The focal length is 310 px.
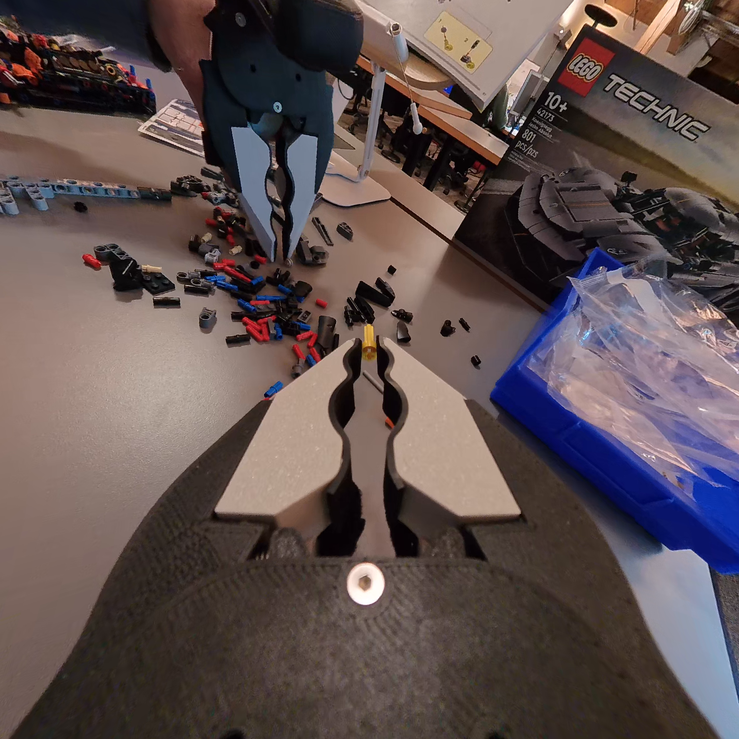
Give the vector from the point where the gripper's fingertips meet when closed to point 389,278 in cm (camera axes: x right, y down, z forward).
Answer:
(2.3, -9.0, 20.6)

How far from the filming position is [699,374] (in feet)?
0.72

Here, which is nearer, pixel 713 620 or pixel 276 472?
pixel 276 472

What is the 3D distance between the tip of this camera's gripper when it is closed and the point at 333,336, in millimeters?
109

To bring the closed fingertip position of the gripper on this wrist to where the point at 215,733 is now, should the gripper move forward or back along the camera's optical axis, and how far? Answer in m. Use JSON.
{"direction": "back", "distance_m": 0.116}

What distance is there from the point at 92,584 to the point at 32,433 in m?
0.08

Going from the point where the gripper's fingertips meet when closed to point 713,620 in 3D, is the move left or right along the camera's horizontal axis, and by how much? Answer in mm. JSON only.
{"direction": "right", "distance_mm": 250}

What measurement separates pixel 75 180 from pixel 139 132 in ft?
0.50

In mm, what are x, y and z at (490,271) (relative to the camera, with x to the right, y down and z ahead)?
(192, -156, 493)

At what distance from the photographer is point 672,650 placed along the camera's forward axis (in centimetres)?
19.9

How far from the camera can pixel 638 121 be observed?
356 millimetres

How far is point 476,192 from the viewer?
3.70m

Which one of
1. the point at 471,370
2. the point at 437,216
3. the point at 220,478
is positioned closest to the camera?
the point at 220,478

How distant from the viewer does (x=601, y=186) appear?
0.40 meters

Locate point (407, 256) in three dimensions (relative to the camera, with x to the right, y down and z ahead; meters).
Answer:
(0.050, -0.150, 0.412)

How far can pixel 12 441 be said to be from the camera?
140 mm

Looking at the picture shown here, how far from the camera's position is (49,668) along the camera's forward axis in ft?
0.35

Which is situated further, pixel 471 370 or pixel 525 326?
pixel 525 326

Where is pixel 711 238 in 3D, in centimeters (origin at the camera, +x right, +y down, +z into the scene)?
(40.6, -15.5, 36.8)

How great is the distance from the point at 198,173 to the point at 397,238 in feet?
0.81

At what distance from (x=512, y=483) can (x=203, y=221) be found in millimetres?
334

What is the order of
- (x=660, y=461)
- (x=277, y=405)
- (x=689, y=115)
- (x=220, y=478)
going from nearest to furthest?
(x=220, y=478), (x=277, y=405), (x=660, y=461), (x=689, y=115)

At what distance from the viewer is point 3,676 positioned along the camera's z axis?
0.10 m

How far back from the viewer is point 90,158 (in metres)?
0.28

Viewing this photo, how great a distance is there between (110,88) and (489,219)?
1.630ft

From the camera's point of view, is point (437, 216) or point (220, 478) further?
point (437, 216)

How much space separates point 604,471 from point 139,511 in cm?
30.2
